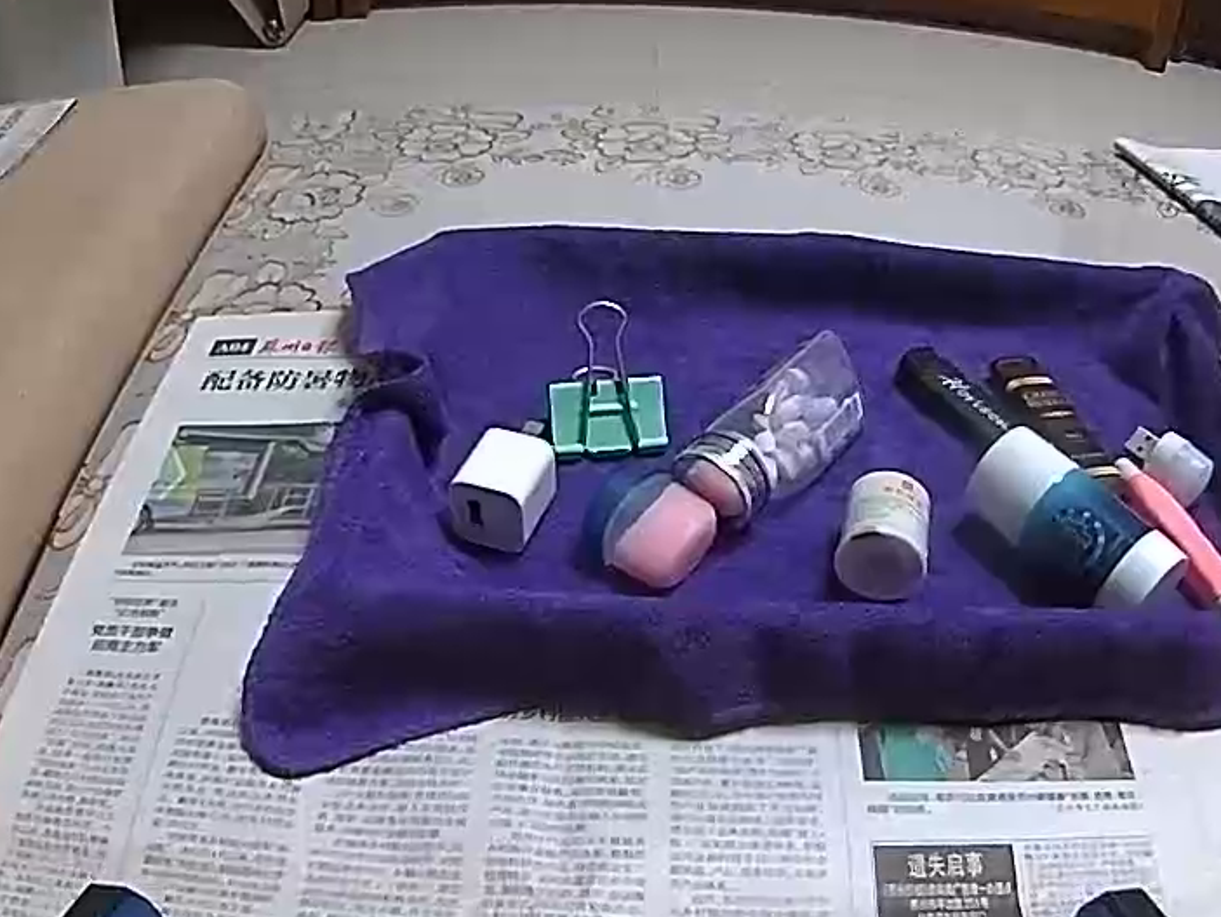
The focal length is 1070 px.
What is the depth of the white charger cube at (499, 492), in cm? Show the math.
Real size ~ 4.1 cm
Opposite edges: (470, 544), (533, 436)
Size in pixels = sqrt((533 - 470)**2 + (544 - 436)**2) = 125 px
Distance from the camera = focal length * real size / size in pixels = 1070 * 4.1 / 125 = 35.1 cm
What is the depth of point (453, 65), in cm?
172.1
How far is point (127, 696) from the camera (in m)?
0.313
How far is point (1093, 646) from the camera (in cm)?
29.3
